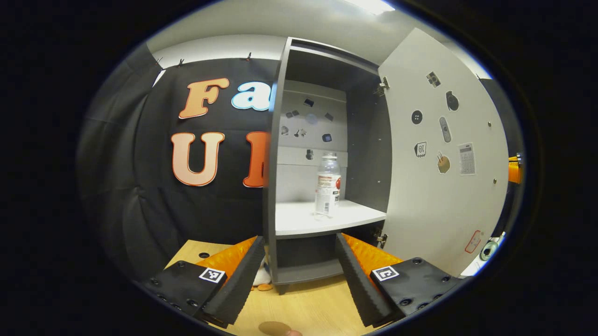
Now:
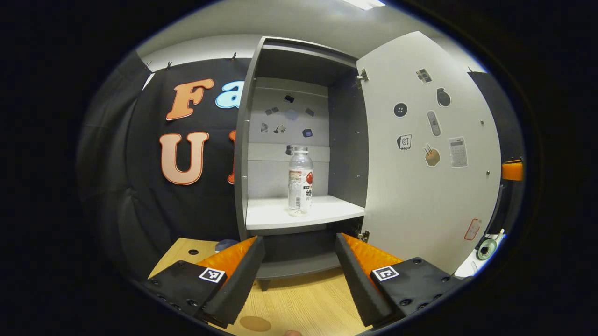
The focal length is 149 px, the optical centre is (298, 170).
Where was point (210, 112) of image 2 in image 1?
[225, 112]
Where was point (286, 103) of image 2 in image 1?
[306, 106]
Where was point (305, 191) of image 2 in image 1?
[334, 196]
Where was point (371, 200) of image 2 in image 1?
[392, 205]
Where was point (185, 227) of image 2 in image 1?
[196, 229]
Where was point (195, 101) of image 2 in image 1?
[210, 101]
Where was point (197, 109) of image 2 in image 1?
[212, 108]
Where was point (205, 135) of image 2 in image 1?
[221, 136]
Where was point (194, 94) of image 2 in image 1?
[208, 93]
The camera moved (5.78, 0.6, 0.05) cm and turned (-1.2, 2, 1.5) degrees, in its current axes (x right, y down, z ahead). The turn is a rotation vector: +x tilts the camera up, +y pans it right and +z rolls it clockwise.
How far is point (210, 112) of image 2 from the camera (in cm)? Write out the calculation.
Match in image 1: (225, 112)
Lens distortion: too large to triangulate
Depth by eye ≈ 62.4 cm
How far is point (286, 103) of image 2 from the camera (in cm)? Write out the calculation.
Match in image 1: (306, 106)
Lens distortion: too large to triangulate
Depth by eye ≈ 60.1 cm
